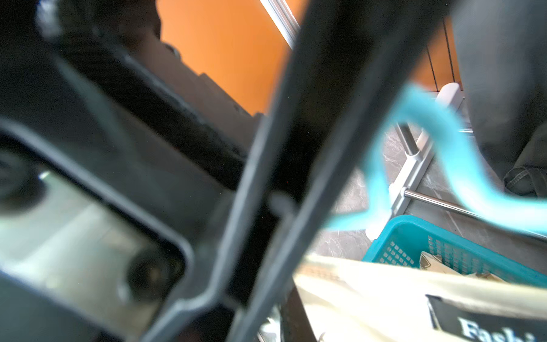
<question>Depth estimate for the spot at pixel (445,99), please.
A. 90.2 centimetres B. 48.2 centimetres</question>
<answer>B. 48.2 centimetres</answer>
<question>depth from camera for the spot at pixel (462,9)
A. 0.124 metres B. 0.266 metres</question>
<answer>B. 0.266 metres</answer>
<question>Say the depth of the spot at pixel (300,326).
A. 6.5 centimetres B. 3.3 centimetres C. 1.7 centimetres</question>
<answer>A. 6.5 centimetres</answer>
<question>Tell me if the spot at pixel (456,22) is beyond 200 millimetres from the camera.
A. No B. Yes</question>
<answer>B. Yes</answer>
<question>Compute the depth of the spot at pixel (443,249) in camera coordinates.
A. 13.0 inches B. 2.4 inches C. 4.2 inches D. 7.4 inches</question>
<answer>A. 13.0 inches</answer>
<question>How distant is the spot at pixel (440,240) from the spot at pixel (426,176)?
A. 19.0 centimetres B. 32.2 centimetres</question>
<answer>A. 19.0 centimetres</answer>
